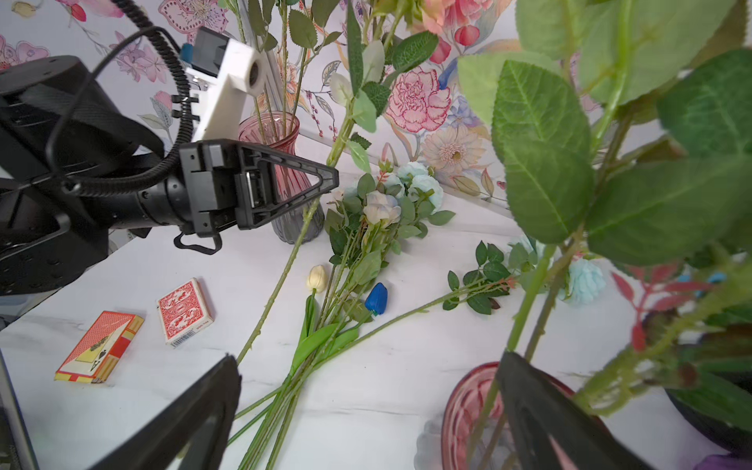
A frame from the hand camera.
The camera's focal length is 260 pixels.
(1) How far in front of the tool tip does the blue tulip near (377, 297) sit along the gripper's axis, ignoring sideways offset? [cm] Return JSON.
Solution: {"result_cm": 25.8}
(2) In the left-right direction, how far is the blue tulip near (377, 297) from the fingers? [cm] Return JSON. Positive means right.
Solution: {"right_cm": 1.3}
